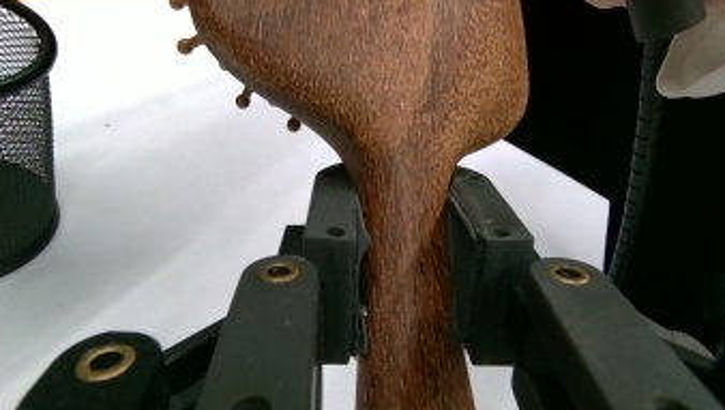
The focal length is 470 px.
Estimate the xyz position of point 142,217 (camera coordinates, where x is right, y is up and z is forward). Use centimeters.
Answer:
(-12.2, -0.7, 26.0)

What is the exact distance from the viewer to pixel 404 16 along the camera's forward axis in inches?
3.66

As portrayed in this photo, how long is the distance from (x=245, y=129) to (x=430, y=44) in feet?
0.917

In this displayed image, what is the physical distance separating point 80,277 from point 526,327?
21.9cm

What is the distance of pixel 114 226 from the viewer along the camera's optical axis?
250mm

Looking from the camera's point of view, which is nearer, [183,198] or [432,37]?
[432,37]

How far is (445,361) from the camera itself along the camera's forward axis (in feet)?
0.264

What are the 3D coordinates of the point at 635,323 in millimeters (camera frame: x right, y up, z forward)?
(36, -16, 61)

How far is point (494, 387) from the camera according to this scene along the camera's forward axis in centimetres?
26.2

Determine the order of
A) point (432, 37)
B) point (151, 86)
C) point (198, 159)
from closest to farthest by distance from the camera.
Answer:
point (432, 37)
point (198, 159)
point (151, 86)

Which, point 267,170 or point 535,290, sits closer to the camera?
point 535,290

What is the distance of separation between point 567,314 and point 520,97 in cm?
5.0

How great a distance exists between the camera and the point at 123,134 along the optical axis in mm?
302

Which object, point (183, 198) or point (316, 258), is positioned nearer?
point (316, 258)

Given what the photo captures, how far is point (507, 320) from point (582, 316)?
16 mm

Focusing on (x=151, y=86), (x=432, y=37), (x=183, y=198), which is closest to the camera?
(x=432, y=37)

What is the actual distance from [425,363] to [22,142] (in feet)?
0.599

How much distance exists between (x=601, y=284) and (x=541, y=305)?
0.040 ft

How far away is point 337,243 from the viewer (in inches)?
3.08

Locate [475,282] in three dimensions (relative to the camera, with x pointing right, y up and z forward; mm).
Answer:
(19, -13, 77)

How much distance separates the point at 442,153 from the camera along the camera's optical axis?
0.308 feet

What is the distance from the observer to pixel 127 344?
0.201 feet

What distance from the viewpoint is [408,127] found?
9.4 cm
